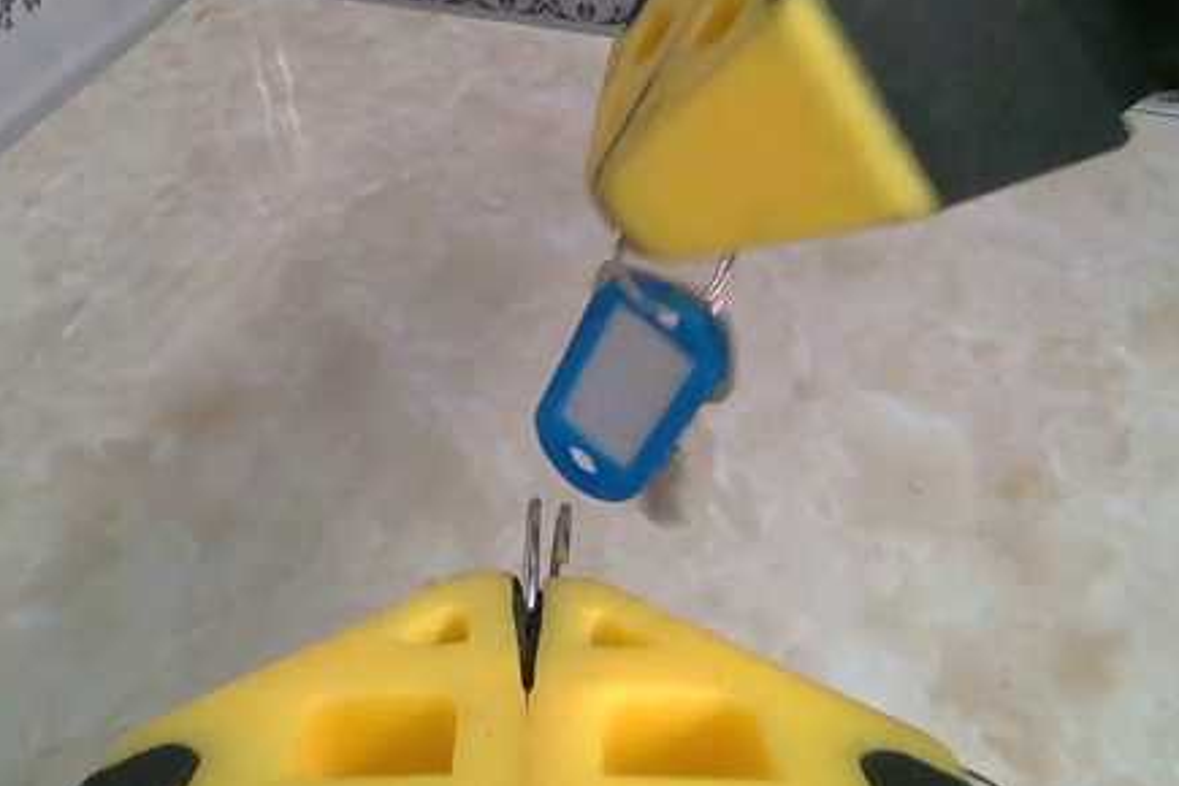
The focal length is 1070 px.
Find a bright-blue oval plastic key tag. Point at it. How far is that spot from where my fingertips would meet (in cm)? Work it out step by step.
Where the fingertips would meet: pixel (530, 636), depth ≈ 9.4 cm
Bright-blue oval plastic key tag: pixel (627, 380), depth ≈ 15.0 cm
Ahead = object depth − fingertip depth = 15.0 − 9.4 = 5.6 cm
Right of the fingertips ≈ 1.4 cm
Down from the fingertips ≈ -1.6 cm
Distance = √(ahead² + right² + down²) = √(5.6² + 1.4² + (-1.6)²) = 6.0 cm
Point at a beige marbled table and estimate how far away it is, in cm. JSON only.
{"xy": [163, 375], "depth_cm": 45.3}
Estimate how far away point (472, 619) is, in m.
0.083
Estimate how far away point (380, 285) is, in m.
0.489
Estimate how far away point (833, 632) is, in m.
0.346
